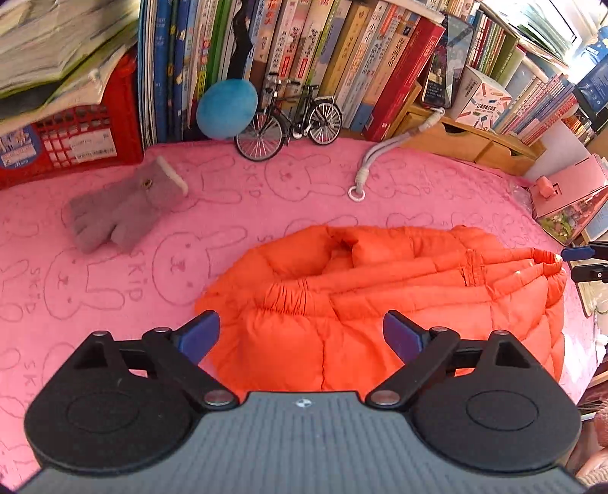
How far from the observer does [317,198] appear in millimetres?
345

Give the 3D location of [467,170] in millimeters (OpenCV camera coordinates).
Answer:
(332, -153, 488)

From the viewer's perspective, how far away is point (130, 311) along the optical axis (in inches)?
8.62

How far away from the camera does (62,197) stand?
24.5 cm

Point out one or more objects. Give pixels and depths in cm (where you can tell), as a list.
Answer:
- puffy orange quilted jacket [380, 296]
- pink bunny-print towel [228, 198]: 30.9 cm

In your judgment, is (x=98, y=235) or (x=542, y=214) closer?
(x=98, y=235)

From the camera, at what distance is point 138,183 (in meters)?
0.256

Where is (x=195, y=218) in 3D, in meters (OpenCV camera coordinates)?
(-0.115, -0.029, 0.285)

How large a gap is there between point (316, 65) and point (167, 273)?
311mm

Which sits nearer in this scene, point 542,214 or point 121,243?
point 121,243

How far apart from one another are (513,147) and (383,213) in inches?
17.17

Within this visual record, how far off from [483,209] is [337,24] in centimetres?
40.1

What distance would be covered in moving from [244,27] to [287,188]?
19.6 cm

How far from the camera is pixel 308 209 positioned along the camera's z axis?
0.333 meters

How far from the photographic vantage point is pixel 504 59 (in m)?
0.348

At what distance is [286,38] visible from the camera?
266mm

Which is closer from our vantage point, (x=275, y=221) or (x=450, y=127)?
(x=275, y=221)

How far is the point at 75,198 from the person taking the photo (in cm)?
23.6
